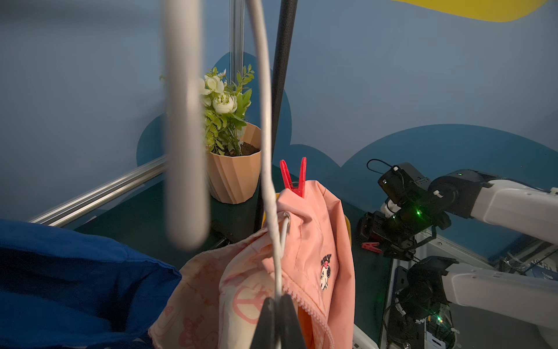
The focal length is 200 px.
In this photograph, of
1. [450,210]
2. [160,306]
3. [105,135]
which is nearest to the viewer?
[160,306]

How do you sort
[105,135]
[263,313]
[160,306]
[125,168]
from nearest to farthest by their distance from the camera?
[263,313] < [160,306] < [105,135] < [125,168]

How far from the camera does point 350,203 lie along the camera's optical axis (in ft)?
2.438

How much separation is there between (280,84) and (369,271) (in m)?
0.506

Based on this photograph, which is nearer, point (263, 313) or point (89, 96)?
point (263, 313)

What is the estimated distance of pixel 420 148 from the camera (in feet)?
1.843

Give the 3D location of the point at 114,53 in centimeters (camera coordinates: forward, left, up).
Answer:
(40.8, 33.5, 26.3)

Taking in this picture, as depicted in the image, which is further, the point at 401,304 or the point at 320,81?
the point at 320,81

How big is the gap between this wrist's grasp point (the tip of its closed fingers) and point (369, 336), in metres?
0.460

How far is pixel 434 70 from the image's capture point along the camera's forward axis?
47.5 centimetres

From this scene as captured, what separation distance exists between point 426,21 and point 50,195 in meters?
0.901

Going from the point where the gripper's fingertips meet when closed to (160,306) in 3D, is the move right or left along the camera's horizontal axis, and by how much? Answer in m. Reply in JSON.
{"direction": "left", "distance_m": 0.102}

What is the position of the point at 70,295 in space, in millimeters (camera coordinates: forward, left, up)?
(189, 200, -97)

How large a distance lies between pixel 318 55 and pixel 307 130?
20.7 cm

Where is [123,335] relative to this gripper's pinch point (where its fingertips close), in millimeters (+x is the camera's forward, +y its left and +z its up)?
(40, 106, -45)

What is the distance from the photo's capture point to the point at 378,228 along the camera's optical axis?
46.9 centimetres

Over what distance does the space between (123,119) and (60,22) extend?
0.598 feet

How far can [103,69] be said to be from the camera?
0.405m

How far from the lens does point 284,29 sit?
20.2 centimetres

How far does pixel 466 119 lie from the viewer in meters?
0.491

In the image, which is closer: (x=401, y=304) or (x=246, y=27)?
(x=401, y=304)

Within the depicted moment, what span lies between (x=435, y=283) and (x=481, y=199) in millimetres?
174

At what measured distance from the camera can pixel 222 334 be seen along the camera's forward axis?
0.377 ft

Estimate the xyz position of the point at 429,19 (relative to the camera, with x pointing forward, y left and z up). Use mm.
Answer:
(438, -344, 352)

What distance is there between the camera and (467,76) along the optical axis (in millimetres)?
456

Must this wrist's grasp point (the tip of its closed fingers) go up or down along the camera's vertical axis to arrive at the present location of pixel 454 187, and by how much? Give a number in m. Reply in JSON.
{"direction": "up", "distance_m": 0.051}

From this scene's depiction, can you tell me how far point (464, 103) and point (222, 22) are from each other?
0.674 metres
